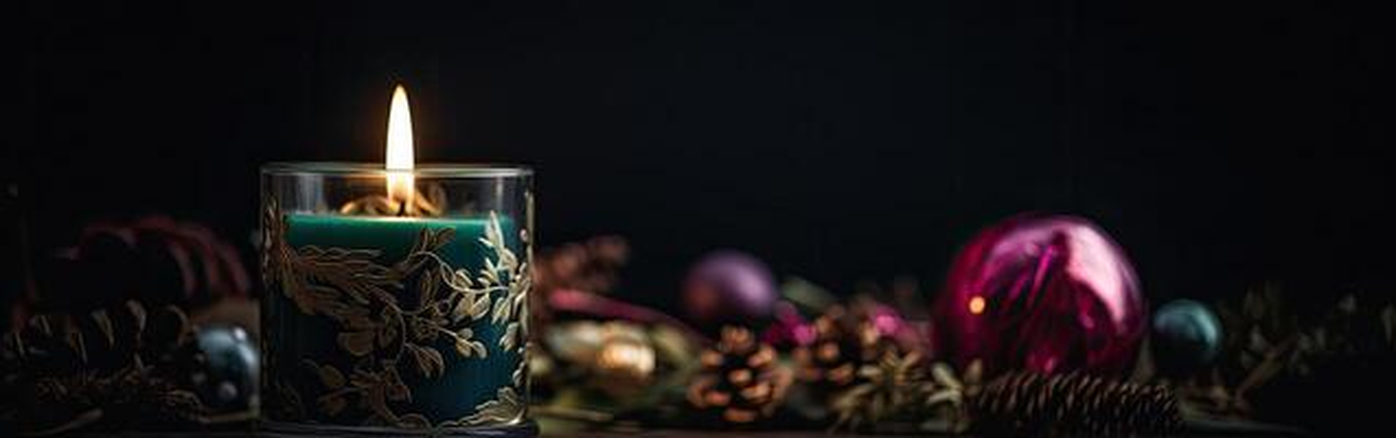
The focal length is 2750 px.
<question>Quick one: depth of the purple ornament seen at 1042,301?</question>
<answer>875 mm</answer>
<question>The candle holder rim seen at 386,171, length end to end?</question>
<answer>78 mm</answer>
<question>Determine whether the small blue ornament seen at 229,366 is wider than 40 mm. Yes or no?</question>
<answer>No</answer>
